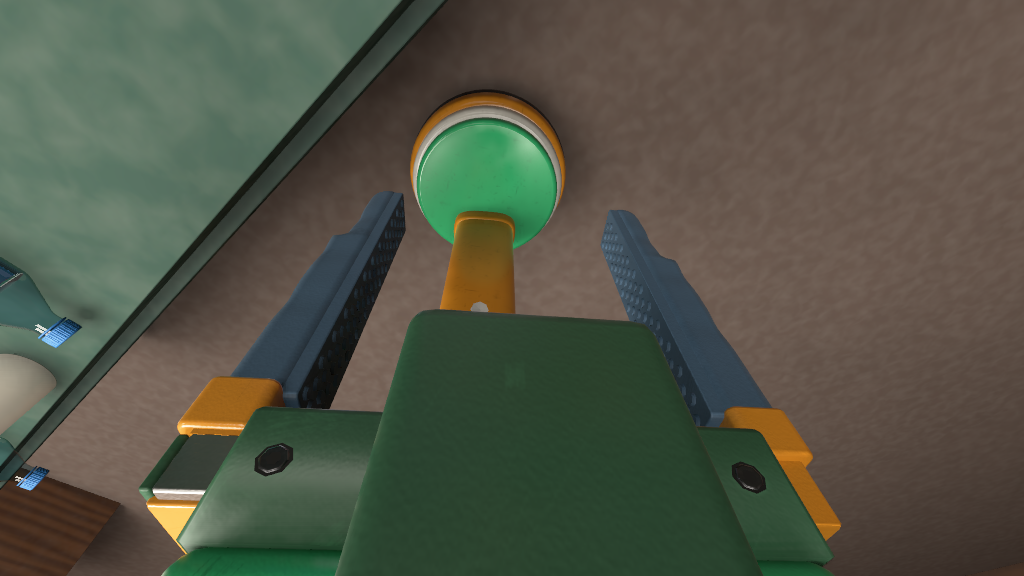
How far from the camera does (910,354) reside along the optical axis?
1655mm

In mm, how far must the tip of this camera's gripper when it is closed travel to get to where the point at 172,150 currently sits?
417

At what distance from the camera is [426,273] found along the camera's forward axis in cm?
139.1

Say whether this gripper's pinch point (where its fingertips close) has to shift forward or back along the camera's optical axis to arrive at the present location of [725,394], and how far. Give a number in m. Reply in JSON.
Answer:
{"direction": "back", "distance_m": 0.080}

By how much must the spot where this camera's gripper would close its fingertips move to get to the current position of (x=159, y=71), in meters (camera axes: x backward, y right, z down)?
(-0.193, -0.308, -0.163)

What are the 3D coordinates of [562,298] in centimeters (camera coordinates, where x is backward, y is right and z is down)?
(-146.2, 18.1, 3.8)

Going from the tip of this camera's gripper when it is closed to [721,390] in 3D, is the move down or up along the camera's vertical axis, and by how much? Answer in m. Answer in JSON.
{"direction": "down", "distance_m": 0.049}

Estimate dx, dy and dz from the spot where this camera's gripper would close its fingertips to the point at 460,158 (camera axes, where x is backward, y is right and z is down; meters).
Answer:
(-0.801, -0.120, -0.279)

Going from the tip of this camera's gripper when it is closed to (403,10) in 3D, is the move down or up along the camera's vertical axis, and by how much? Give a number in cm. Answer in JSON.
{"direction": "up", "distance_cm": 22.6}

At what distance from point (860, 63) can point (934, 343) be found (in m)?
1.258

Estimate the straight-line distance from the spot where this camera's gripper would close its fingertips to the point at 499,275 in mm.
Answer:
658

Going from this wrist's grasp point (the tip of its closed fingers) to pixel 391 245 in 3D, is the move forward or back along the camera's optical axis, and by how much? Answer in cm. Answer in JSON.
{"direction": "back", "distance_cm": 2.4}

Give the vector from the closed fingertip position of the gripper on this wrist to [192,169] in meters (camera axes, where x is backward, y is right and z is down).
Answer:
(-0.244, -0.319, -0.091)

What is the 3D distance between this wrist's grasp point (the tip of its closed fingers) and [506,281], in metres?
0.649

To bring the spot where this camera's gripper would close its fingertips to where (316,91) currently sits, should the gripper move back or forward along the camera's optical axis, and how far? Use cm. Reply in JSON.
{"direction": "forward", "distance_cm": 20.5}

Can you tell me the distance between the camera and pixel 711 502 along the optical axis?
3.3 cm

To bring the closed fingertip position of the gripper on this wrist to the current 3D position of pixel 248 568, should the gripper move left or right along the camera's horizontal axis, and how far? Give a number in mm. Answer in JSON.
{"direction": "left", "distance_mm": 26}

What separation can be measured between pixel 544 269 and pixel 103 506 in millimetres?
2683

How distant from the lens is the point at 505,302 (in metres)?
0.756

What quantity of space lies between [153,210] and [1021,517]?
14.087 feet
